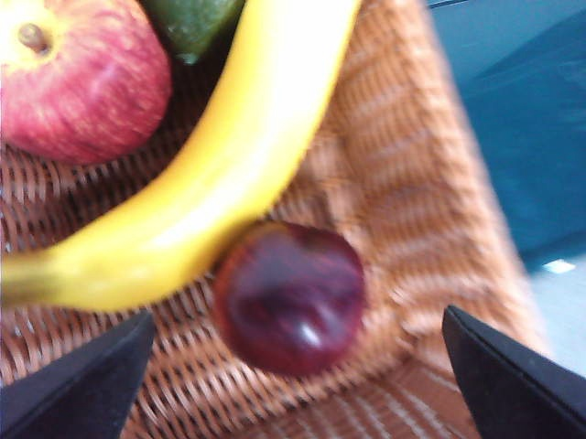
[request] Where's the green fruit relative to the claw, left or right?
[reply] left
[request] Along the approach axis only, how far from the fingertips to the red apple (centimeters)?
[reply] 3.3 centimetres
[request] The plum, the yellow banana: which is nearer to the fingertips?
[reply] the plum
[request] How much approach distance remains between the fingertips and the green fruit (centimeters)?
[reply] 7.3 centimetres
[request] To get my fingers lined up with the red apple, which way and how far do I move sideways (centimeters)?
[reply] left: 6.9 centimetres
